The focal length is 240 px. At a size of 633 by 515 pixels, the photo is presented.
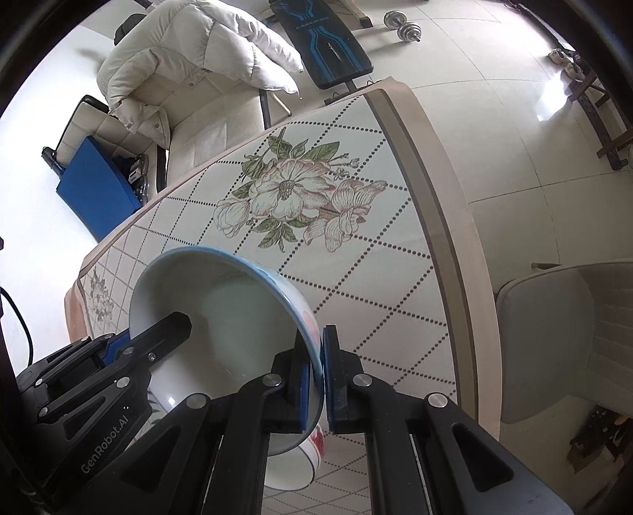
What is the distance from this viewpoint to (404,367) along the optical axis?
0.712 ft

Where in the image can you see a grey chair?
[554,337]

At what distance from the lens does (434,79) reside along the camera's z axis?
778mm

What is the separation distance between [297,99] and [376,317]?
1.161 meters

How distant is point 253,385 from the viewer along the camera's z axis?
0.075 m

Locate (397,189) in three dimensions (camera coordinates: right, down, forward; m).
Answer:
(0.078, -0.075, 0.213)

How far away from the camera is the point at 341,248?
0.763 feet

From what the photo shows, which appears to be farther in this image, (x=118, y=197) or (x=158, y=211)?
(x=118, y=197)

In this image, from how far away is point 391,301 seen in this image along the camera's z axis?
22.0 centimetres

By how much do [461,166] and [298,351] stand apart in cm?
102.4

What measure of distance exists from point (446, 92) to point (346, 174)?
1.061m

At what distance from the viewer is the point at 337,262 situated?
0.769ft

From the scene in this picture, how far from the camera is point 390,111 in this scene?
207mm

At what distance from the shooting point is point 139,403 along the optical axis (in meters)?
0.077

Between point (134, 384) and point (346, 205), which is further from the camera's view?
point (346, 205)

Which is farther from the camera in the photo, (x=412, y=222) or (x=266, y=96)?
(x=266, y=96)

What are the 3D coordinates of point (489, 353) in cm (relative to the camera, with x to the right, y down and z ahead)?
(17.5, 8.5, 18.8)

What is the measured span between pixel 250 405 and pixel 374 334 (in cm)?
18.0
